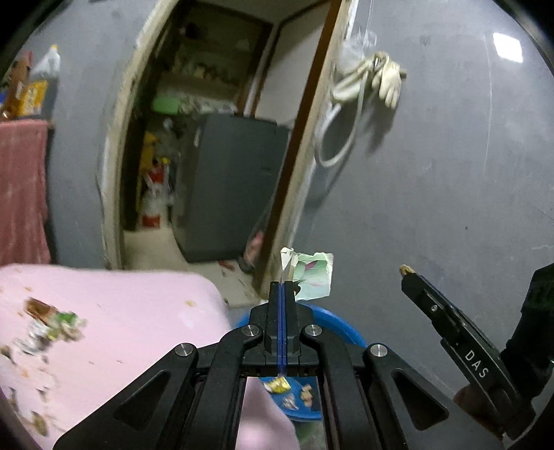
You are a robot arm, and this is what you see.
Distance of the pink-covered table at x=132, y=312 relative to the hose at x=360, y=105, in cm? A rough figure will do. around 85 cm
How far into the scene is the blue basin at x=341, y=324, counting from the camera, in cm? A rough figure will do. around 42 cm
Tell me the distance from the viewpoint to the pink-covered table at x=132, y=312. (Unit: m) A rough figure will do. around 0.21 m
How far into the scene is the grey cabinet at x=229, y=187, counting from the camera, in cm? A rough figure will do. around 109 cm
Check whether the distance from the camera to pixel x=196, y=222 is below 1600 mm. yep
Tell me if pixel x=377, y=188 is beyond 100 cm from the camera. nope
